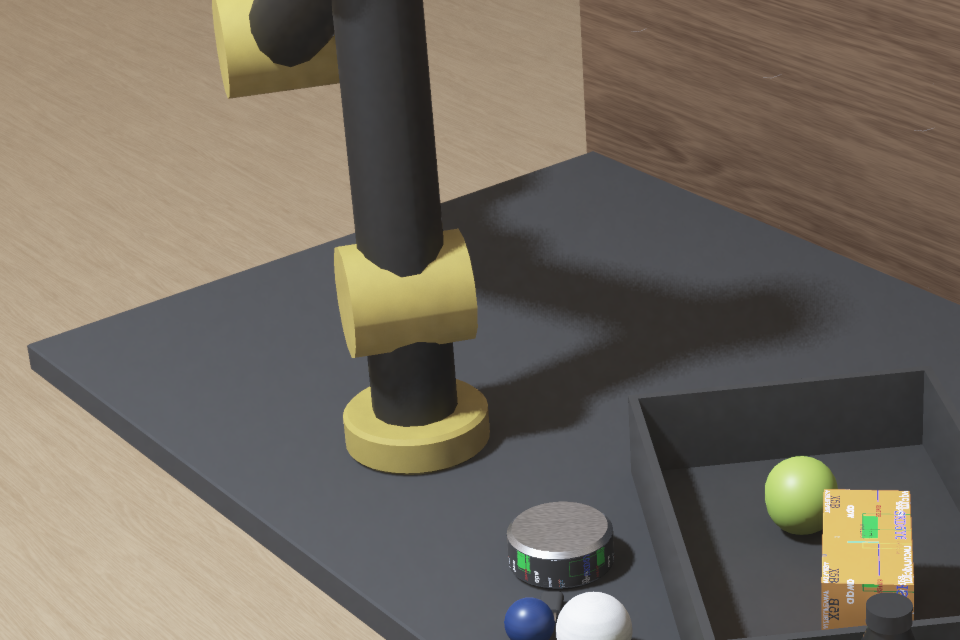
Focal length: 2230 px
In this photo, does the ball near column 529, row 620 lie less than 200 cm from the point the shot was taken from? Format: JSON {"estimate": true}
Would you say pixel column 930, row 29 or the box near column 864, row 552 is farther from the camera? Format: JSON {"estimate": "pixel column 930, row 29"}
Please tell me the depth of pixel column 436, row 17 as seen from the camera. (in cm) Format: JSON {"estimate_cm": 528}
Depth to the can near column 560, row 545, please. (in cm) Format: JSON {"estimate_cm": 176}
